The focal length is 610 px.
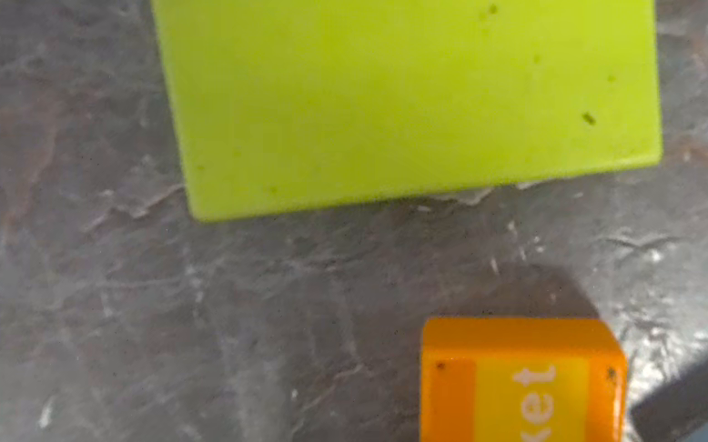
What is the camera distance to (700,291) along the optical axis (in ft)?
0.29

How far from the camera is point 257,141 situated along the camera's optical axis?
7.8 centimetres

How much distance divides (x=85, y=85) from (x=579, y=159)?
7.0 cm

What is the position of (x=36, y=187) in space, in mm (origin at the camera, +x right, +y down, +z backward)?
(-44, -5, -99)

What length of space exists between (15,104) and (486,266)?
7.1 cm

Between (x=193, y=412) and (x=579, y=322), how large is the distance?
0.06m

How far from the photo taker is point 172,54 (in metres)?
0.08

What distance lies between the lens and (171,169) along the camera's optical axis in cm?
9.6

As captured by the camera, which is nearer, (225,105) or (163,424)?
(225,105)

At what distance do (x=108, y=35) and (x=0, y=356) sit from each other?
49mm

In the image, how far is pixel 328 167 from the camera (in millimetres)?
78

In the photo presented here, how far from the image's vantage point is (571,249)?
0.295ft

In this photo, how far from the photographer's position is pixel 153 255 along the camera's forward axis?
0.325 feet

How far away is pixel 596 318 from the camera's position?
9.2cm

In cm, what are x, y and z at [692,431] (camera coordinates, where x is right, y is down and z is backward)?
(5.6, 3.3, -9.3)

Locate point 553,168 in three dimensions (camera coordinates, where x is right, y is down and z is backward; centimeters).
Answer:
(2.6, -0.6, -7.4)

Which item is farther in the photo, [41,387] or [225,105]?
[41,387]

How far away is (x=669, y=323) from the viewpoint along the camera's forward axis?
0.09 metres

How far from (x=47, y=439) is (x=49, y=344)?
15mm
